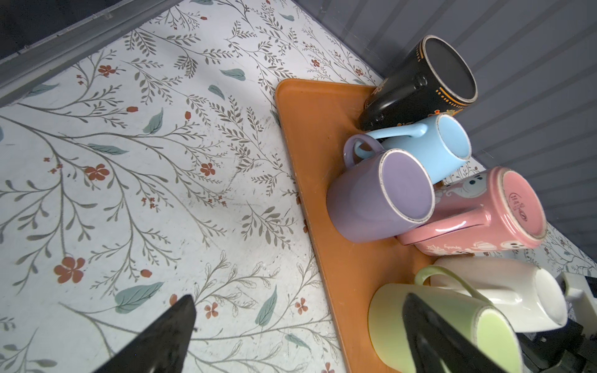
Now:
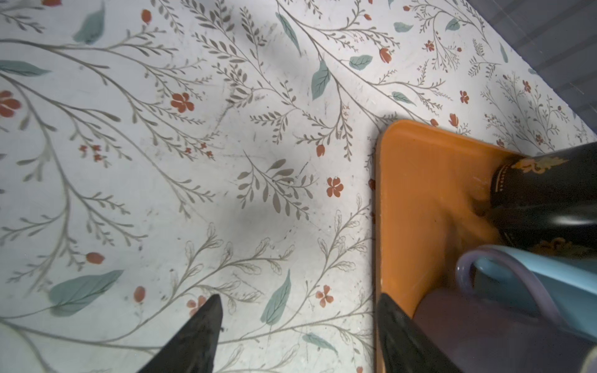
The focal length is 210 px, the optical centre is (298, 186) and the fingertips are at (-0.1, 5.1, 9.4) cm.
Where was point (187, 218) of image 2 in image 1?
[207, 247]
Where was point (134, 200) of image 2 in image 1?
[173, 234]
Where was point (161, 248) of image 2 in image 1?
[189, 267]
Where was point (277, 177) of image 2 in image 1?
[269, 219]
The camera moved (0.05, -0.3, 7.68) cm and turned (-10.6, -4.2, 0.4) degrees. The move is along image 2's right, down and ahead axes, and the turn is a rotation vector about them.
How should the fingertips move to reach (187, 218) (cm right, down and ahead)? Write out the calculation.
In image 1: (207, 247)
Lens distortion: small
With the camera's turn undone = (207, 247) rotated by (10.6, 4.2, -0.4) degrees = (228, 206)
Shift in x = 228 - 187 = 41 px
Pixels from centre = 228 - 298 = -70 px
Depth = (focal length × move right - pixels from centre × move ahead) / shift = (210 × 0.05 - (-70) × 7.68) / 41 = (10.5 - (-537.6)) / 41 = 548.1 / 41 = 13.4 cm
Right of the camera ≈ -7.2 cm
Down from the camera ≈ 1.9 cm
From the fingertips = (right, down, depth) - fingertips = (-7.2, 1.9, 13.4) - (-0.1, 5.1, 9.4) = (-7.1, -3.2, 4.0) cm
Between the fingers? no
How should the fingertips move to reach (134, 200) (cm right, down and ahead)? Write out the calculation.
In image 1: (173, 234)
Lens distortion: small
With the camera's turn undone = (173, 234) rotated by (10.6, 4.2, -0.4) degrees = (196, 194)
Shift in x = 196 - 134 = 62 px
Pixels from centre = 196 - 298 = -102 px
Depth = (focal length × move right - pixels from centre × move ahead) / shift = (210 × 0.05 - (-102) × 7.68) / 62 = (10.5 - (-783.36)) / 62 = 793.86 / 62 = 12.8 cm
Right of the camera = (x - centre x) × depth / focal length = (134 - 298) × 12.8 / 210 = -10.0 cm
Down from the camera = (y - centre y) × depth / focal length = (200 - 186) × 12.8 / 210 = 0.9 cm
From the fingertips = (right, down, depth) - fingertips = (-10.0, 0.9, 12.8) - (-0.1, 5.1, 9.4) = (-9.9, -4.2, 3.4) cm
Between the fingers? no
